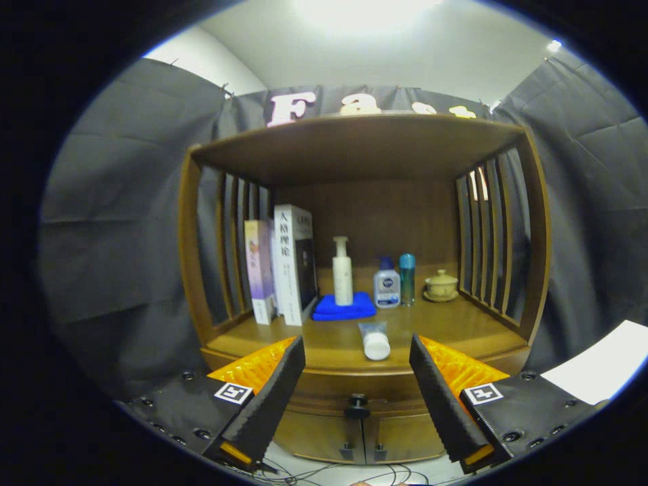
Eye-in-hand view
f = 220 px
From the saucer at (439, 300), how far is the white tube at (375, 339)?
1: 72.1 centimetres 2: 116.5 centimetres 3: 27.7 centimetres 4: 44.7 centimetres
3
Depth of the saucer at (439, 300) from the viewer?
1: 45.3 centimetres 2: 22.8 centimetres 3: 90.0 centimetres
1
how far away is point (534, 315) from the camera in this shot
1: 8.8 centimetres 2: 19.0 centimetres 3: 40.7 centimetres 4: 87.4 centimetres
2
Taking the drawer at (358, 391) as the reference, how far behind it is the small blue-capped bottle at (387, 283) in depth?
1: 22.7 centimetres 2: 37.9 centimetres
1
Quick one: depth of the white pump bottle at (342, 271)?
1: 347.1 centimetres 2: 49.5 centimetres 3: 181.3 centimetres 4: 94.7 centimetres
2
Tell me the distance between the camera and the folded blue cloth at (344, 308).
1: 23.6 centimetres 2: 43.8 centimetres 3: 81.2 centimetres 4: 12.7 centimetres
2
